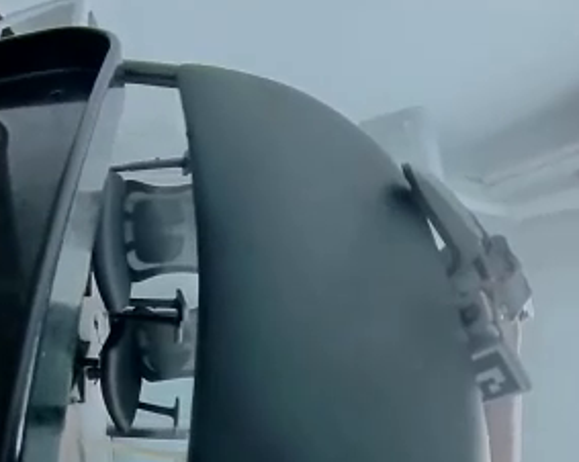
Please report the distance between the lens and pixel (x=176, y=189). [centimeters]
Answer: 149.1 cm
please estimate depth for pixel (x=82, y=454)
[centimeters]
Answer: 135.0 cm
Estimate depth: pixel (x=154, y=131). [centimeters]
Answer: 118.9 cm
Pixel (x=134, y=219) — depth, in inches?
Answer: 54.4 in
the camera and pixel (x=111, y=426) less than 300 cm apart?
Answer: yes
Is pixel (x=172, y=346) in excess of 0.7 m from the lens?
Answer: yes
